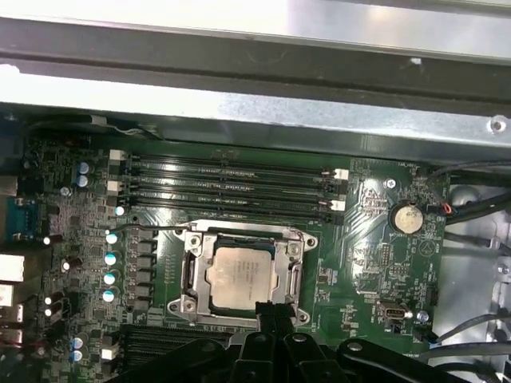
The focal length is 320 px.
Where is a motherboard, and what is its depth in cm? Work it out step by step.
Location: (168, 237)
Opposite edges: (48, 256), (436, 282)
Apparent size = √((436 - 48)² + (282 - 256)²) = 389 px
Physical size ≈ 28.5 cm
Distance from the camera = focal length × physical size / apparent size = 320 × 28.5 / 389 = 23.4 cm
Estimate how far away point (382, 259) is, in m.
0.23
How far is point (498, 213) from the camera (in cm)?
24.6
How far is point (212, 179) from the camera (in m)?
0.23
